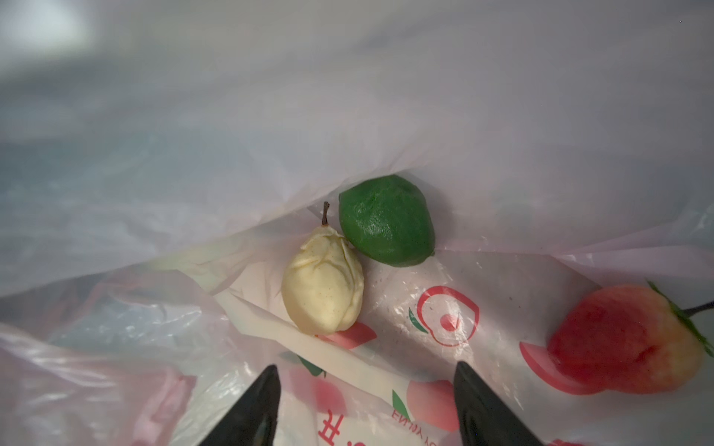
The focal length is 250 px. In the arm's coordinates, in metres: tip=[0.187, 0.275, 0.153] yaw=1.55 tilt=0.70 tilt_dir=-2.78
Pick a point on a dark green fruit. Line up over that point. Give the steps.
Dark green fruit: at (386, 220)
Going straight down, the gripper lands at: (407, 320)
Offset right in the image ~ -0.007 m
Offset up in the image ~ 0.074 m
Image right, in the arm's axes = (cos(yaw), sin(yaw)) = (cos(1.55), sin(1.55)) = (0.021, 1.000)
Image up, in the arm's axes = (-sin(yaw), cos(yaw)) = (-1.000, 0.021)
Move = offset right * image right + offset up * image up = -0.007 * (0.021, 1.000) + 0.074 * (-1.000, 0.021) = (-0.074, -0.005) m
Target = tip + move = (0.187, 0.275) + (-0.074, -0.005) = (0.113, 0.270) m
Length of the move = sqrt((-0.074)**2 + (-0.005)**2) = 0.074 m
Already lined up (within 0.02 m)? 0.074 >= 0.02, so no
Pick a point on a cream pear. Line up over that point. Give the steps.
Cream pear: at (322, 285)
Going straight down, the gripper lands at: (407, 320)
Offset right in the image ~ -0.053 m
Offset up in the image ~ 0.029 m
Image right, in the arm's axes = (cos(yaw), sin(yaw)) = (cos(1.55), sin(1.55)) = (0.021, 1.000)
Image up, in the arm's axes = (-sin(yaw), cos(yaw)) = (-1.000, 0.021)
Move = offset right * image right + offset up * image up = -0.053 * (0.021, 1.000) + 0.029 * (-1.000, 0.021) = (-0.030, -0.052) m
Target = tip + move = (0.187, 0.275) + (-0.030, -0.052) = (0.157, 0.223) m
Length of the move = sqrt((-0.030)**2 + (-0.052)**2) = 0.060 m
Already lined up (within 0.02 m)? 0.060 >= 0.02, so no
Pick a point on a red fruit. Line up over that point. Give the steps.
Red fruit: at (626, 339)
Going straight down, the gripper lands at: (407, 320)
Offset right in the image ~ 0.135 m
Offset up in the image ~ -0.001 m
Image right, in the arm's axes = (cos(yaw), sin(yaw)) = (cos(1.55), sin(1.55)) = (0.021, 1.000)
Image up, in the arm's axes = (-sin(yaw), cos(yaw)) = (-1.000, 0.021)
Move = offset right * image right + offset up * image up = 0.135 * (0.021, 1.000) + (-0.001) * (-1.000, 0.021) = (0.004, 0.135) m
Target = tip + move = (0.187, 0.275) + (0.004, 0.135) = (0.191, 0.410) m
Length of the move = sqrt(0.004**2 + 0.135**2) = 0.135 m
Already lined up (within 0.02 m)? 0.135 >= 0.02, so no
